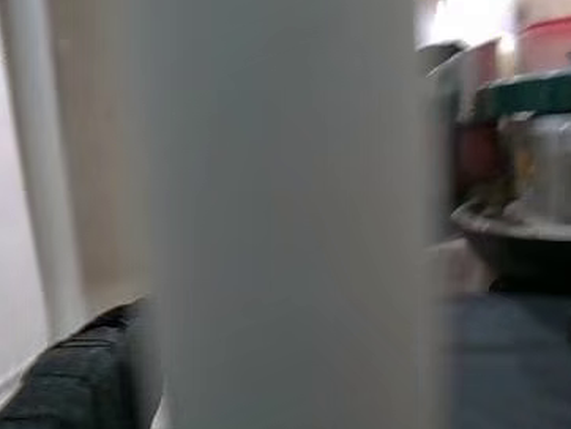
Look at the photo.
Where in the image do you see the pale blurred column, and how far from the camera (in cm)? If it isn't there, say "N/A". column 289, row 268, 6.9 centimeters
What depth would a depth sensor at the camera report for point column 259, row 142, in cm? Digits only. 6.8
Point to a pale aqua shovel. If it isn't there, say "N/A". N/A
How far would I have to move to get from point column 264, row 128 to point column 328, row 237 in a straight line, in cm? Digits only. 1.4
